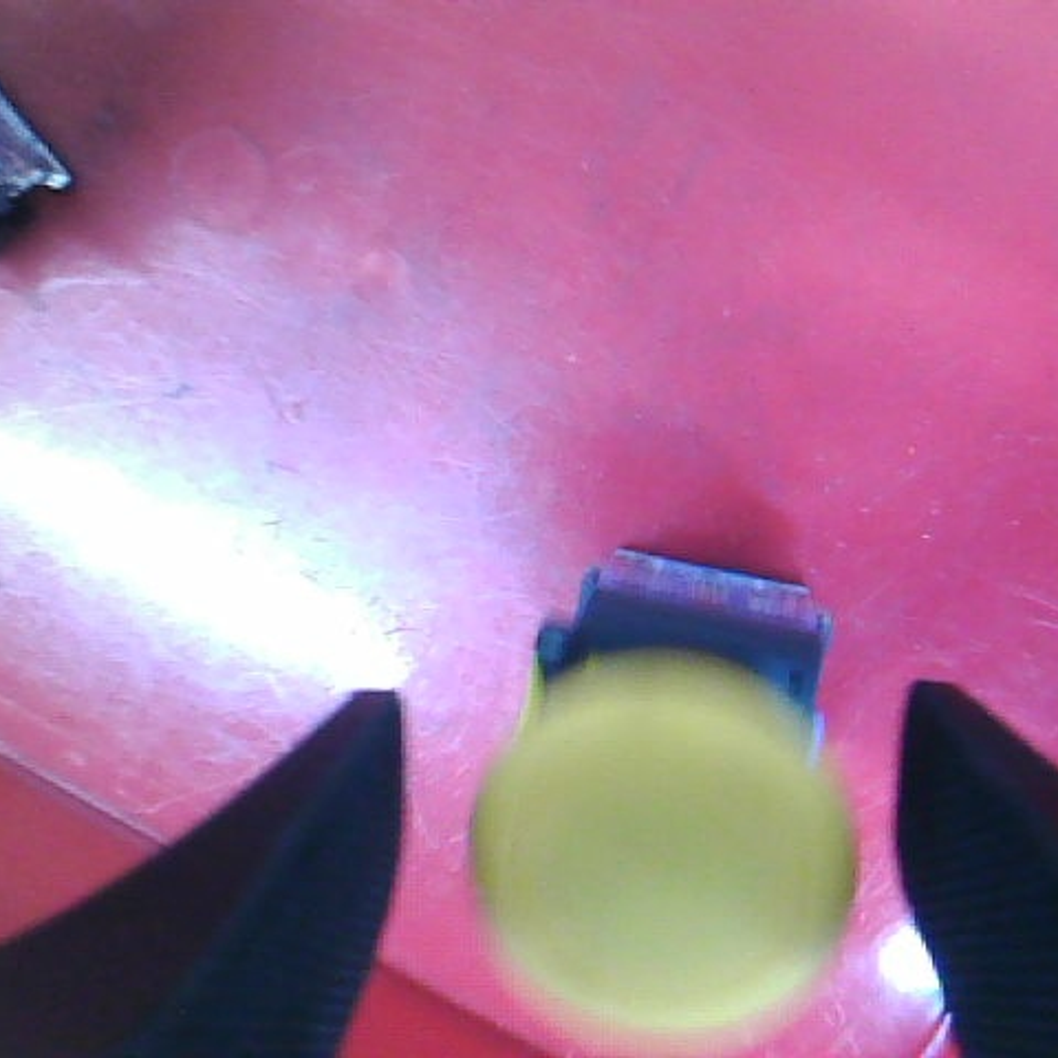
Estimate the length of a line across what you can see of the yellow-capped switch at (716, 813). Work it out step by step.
Actual size ≈ 3.8 cm
Edge pixels: (496, 759), (858, 849)
Size in the image = √((858 − 496)² + (849 − 759)²) = 373 px
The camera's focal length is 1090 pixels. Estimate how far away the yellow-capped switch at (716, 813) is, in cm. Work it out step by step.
Depth = focal length × actual size ÷ size in the image = 1090 × 3.8 ÷ 373 = 11.1 cm
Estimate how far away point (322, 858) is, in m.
0.093
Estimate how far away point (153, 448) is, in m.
0.185
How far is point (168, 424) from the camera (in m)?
0.184
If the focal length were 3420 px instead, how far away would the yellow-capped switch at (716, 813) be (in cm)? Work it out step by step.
Depth = focal length × actual size ÷ size in the image = 3420 × 3.8 ÷ 373 = 34.8 cm
